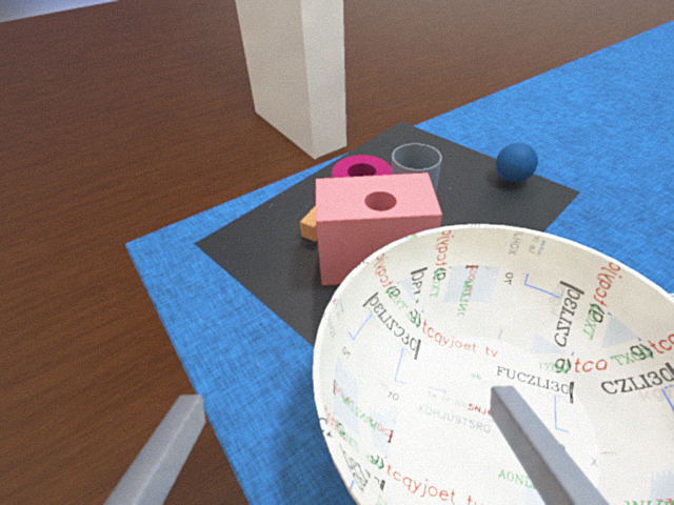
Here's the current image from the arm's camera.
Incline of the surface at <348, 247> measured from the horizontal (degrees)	90
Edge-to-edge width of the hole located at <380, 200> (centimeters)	2.6
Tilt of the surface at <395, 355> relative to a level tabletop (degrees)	46
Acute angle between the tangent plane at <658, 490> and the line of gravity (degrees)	34
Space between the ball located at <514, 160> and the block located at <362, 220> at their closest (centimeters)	12.7
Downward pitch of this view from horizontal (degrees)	45
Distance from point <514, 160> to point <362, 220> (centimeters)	21.7
